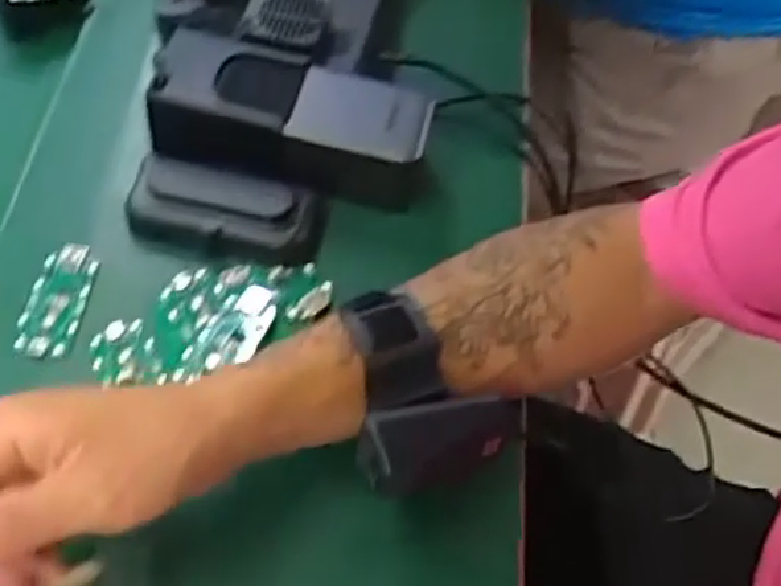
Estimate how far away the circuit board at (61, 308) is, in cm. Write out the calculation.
Edge pixels: (80, 244), (34, 359)
Actual size ≈ 6.6 cm
Apparent size = sqrt((80 - 34)^2 + (359 - 244)^2) = 124 px
Focal length ≈ 870 px
Depth = focal length * actual size / apparent size = 870 * 6.6 / 124 = 46.3 cm
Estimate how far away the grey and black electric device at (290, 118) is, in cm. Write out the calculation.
Edge pixels: (148, 87), (423, 156)
Actual size ≈ 16.3 cm
Apparent size = sqrt((423 - 148)^2 + (156 - 87)^2) = 284 px
Depth = focal length * actual size / apparent size = 870 * 16.3 / 284 = 49.9 cm
